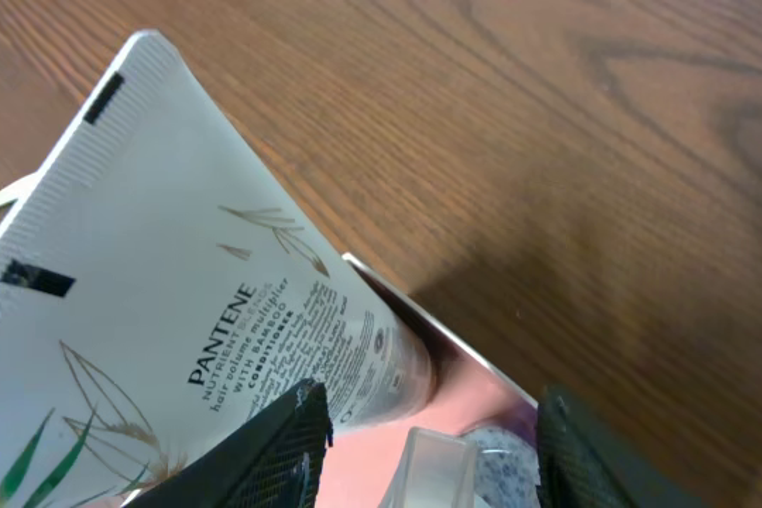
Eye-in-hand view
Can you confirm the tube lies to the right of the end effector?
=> No.
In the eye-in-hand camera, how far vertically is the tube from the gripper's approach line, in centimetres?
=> Up 3.3 cm.
